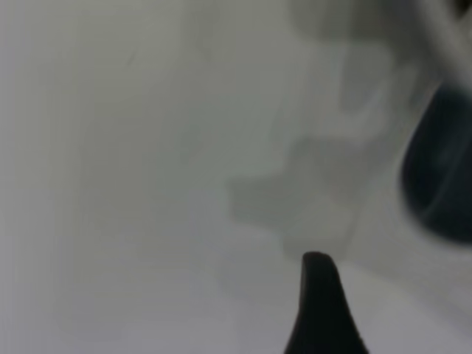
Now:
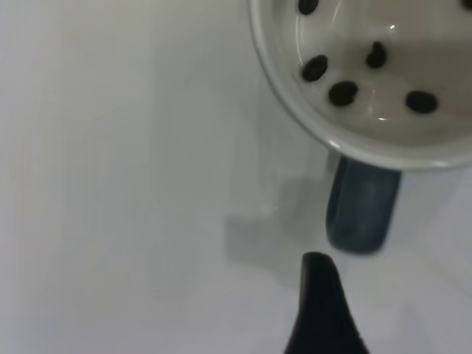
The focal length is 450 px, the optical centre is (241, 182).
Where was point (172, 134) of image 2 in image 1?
out of view
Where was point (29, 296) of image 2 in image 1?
out of view
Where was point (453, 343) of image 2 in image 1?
out of view
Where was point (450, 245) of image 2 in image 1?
out of view
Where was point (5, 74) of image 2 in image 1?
out of view
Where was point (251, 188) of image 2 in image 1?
out of view
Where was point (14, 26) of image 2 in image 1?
out of view
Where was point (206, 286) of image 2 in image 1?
out of view
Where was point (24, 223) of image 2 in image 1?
out of view
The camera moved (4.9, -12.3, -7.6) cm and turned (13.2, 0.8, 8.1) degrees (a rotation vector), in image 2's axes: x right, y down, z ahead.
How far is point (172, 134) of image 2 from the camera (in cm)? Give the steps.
In image 1: out of view, so can't triangulate
Estimated depth ≈ 21.9 cm
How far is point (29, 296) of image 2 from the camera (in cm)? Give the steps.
In image 1: out of view, so can't triangulate
Estimated depth ≈ 25.6 cm
